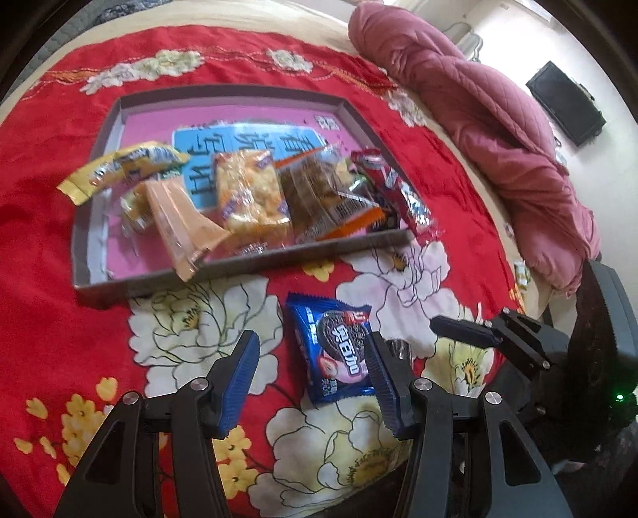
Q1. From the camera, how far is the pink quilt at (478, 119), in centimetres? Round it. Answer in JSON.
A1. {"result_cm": 48}

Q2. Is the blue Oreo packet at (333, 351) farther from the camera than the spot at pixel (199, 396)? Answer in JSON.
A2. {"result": true}

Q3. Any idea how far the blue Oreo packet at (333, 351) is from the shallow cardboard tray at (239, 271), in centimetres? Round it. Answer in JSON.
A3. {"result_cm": 8}

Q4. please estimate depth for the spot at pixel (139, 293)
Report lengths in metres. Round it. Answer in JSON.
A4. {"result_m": 0.12}

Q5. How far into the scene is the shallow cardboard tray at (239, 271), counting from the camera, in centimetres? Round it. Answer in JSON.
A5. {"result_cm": 15}

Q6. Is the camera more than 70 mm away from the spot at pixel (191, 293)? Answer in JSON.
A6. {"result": true}

